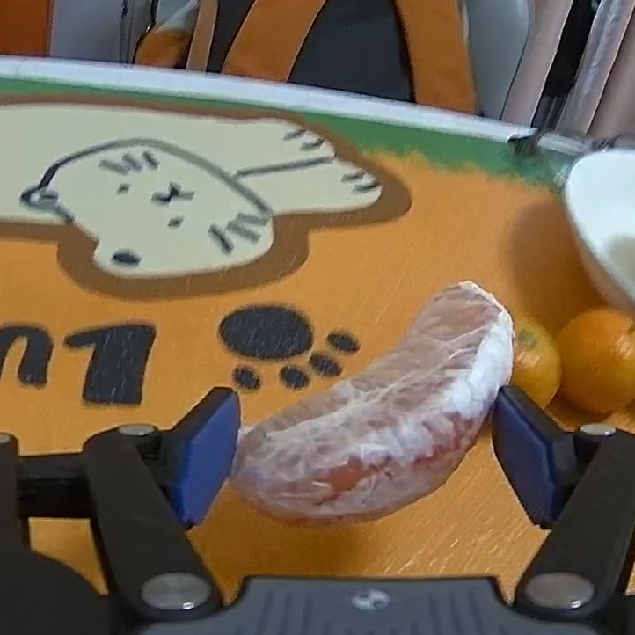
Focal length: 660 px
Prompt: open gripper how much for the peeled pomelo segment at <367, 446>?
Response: about 1.2 inches

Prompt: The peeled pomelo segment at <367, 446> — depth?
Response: about 5.0 inches

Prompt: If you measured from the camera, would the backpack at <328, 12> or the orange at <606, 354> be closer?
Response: the orange

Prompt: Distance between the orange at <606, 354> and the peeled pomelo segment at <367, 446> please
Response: about 5.6 inches

